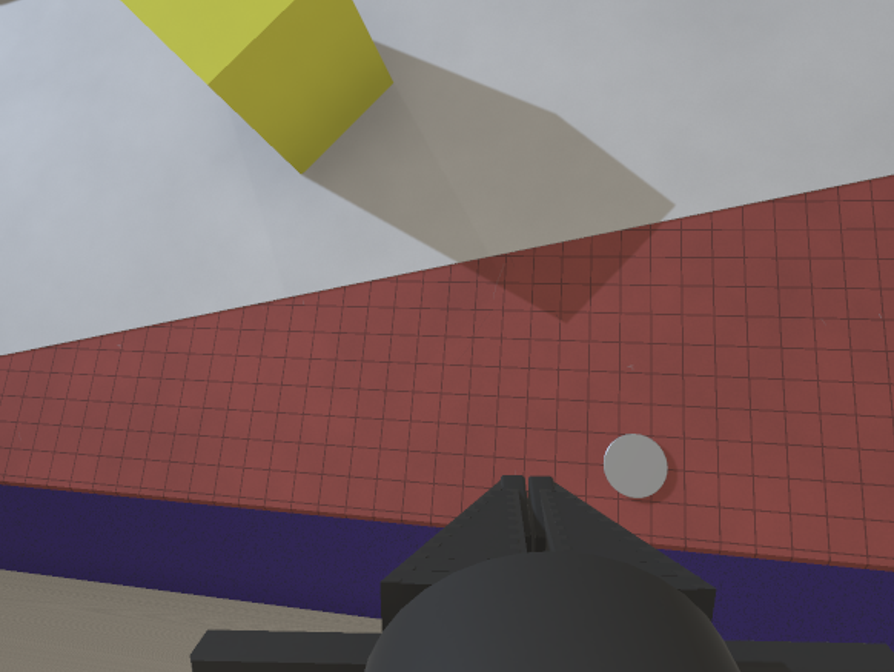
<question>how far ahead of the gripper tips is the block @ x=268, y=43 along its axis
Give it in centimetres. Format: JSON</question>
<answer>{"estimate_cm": 7.4}</answer>
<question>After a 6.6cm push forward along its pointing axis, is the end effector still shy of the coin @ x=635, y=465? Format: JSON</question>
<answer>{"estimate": false}</answer>
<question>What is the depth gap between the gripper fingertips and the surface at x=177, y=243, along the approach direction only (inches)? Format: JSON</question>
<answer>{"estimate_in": 4.5}</answer>
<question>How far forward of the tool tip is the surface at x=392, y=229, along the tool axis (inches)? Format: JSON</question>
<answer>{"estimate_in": 4.0}</answer>
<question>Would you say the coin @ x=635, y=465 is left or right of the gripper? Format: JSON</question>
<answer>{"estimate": "right"}</answer>
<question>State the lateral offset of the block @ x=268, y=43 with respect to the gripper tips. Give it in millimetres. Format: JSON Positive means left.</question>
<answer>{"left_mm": 91}</answer>
